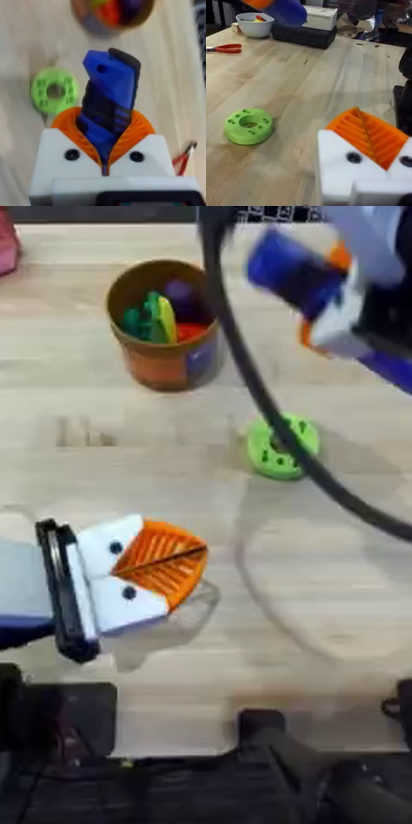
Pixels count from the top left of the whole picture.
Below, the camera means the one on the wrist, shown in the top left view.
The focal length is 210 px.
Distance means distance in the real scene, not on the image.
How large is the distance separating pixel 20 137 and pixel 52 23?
224 millimetres

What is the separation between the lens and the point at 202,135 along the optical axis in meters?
0.641

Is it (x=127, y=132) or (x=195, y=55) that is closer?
(x=127, y=132)

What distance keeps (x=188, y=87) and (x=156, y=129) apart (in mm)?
150

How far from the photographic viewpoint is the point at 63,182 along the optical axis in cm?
10.8

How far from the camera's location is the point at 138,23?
0.369m

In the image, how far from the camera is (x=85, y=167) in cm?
12.6

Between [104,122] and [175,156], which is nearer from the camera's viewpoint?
[104,122]

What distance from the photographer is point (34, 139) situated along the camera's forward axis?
406 mm

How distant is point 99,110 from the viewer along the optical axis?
168 mm

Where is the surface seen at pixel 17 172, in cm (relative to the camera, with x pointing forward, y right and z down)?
(40.3, -16.5, 13.5)

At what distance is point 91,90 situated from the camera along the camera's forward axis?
6.52 inches

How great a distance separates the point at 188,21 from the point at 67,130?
51.5cm

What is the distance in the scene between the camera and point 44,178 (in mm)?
119

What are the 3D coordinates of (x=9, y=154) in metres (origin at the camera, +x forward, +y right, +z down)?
(0.390, -0.175, 0.096)

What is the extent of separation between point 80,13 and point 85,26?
40 mm

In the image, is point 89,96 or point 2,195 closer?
point 89,96
